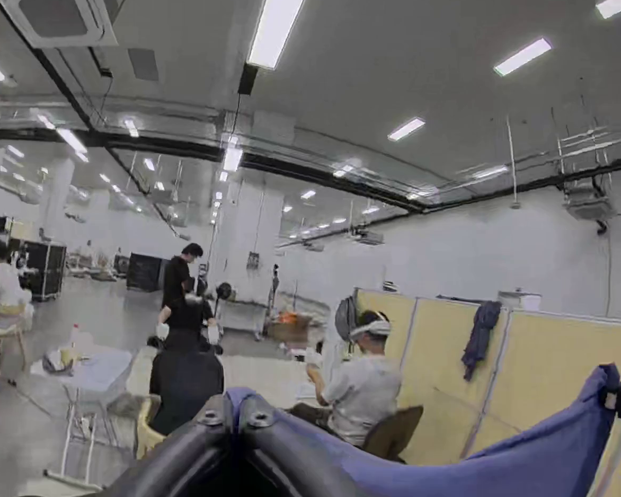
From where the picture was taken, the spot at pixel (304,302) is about 7714 millimeters away.
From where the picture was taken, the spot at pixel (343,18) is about 3655 millimeters away.
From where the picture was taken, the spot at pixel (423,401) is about 2117 millimeters away.
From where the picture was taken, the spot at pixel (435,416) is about 1930 millimeters away.
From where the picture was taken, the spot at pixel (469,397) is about 1735 millimeters away.
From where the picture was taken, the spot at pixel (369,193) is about 6910 millimeters away.
